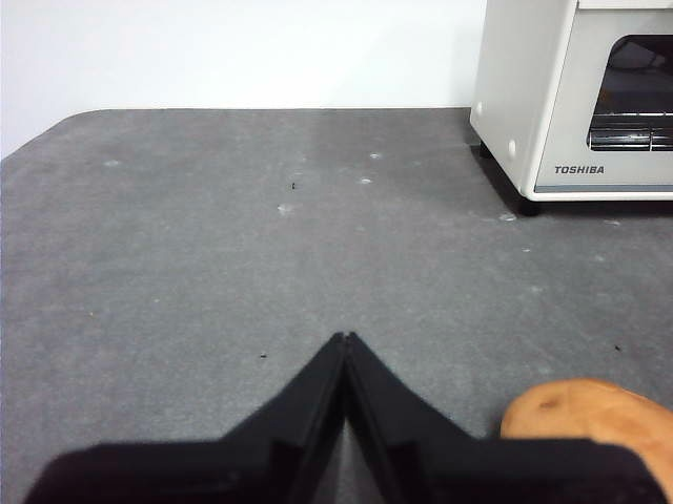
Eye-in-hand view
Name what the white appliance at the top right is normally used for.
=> Toasting or heating food
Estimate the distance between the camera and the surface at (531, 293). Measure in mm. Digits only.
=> 344
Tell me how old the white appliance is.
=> Can't tell from the photo
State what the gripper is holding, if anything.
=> Nothing
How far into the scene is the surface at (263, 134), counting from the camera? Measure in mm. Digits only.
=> 628
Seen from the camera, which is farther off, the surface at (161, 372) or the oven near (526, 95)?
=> oven near (526, 95)
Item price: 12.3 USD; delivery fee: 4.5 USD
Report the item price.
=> 12.3 USD
